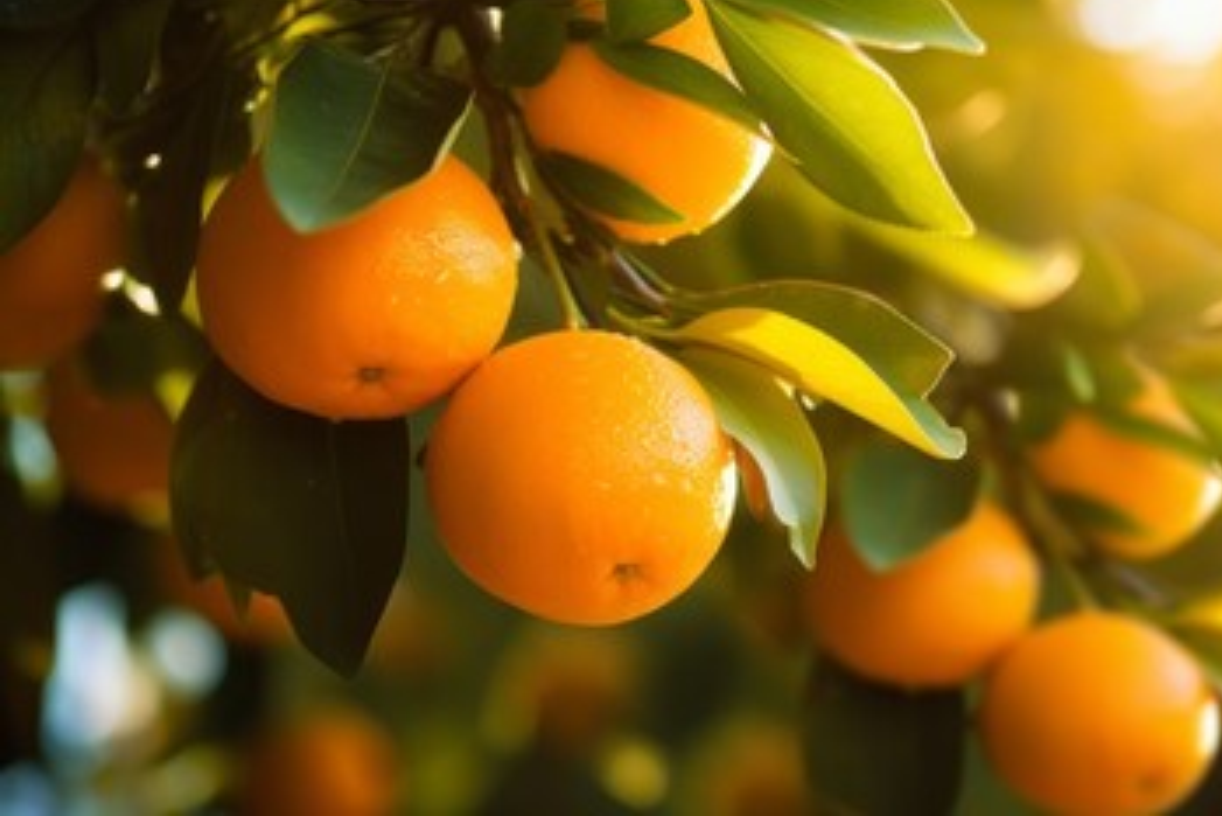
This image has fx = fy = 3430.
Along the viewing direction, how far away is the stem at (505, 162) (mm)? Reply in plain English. About 795 mm from the camera.
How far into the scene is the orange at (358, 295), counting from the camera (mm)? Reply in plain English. The orange at (358, 295) sits about 734 mm away.
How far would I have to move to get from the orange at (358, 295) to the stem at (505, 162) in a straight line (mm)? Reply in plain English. It's about 74 mm.
